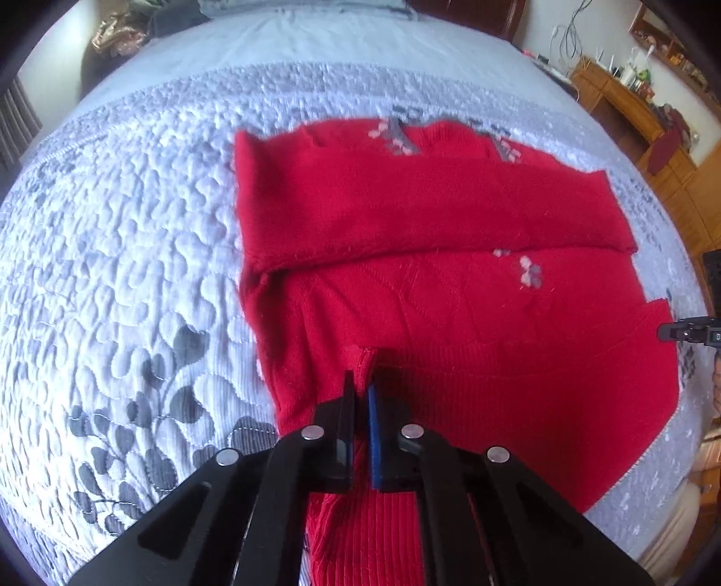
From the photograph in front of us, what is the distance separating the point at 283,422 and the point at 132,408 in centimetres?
9.6

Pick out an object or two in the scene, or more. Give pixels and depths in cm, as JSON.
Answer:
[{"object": "quilt", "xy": [135, 270], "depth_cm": 15.4}]

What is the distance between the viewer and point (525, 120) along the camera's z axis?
354mm

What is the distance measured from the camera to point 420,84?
1.146ft

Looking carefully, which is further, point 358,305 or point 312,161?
point 312,161

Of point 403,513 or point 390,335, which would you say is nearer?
point 403,513

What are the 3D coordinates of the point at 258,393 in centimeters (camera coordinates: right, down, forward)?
(-5.5, 4.7, 13.8)

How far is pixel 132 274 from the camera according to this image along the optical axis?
15.2 cm

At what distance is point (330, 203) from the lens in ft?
0.627

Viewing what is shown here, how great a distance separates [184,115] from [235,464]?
0.387m

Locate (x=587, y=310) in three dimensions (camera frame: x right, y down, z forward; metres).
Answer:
(0.213, 0.003, 0.194)

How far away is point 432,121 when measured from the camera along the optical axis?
27.8 cm

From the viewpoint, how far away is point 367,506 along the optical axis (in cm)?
11.0

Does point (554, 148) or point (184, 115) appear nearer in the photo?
point (184, 115)

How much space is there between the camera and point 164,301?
0.149 metres

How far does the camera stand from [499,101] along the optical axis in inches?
14.63

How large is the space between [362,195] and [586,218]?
287 millimetres

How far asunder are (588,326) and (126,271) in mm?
386
